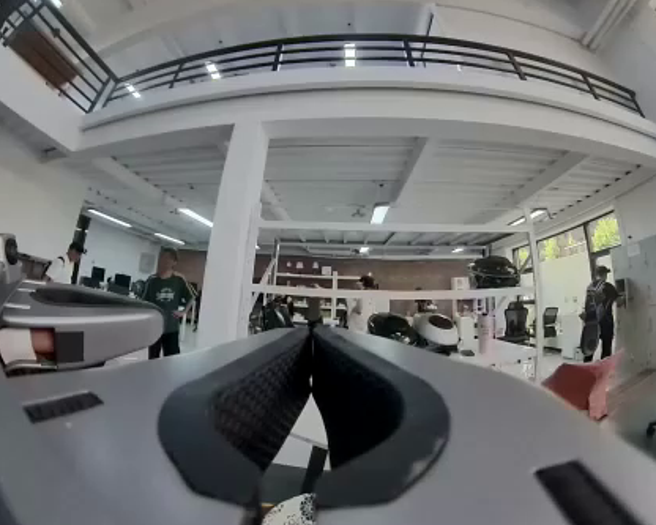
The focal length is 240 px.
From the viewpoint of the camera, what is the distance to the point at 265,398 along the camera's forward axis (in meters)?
0.083

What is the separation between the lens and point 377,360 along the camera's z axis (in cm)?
8.6

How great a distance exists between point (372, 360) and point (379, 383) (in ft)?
0.038

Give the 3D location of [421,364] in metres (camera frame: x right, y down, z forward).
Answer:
(0.032, 0.037, 0.081)

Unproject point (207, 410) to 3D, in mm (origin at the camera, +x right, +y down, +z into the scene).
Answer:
(-29, 39, 54)

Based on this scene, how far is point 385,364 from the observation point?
82mm

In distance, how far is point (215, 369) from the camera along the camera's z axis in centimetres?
7.1

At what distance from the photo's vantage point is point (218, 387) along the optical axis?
0.063 metres

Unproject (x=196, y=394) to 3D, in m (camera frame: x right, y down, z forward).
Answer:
(-0.034, 0.037, 0.057)

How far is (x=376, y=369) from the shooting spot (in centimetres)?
7.9

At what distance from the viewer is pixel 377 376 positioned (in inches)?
3.01

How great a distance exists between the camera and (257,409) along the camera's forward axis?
7.8 centimetres

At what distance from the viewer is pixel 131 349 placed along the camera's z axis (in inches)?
4.97

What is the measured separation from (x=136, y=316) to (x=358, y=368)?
0.456ft

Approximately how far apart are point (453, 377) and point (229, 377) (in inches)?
2.70
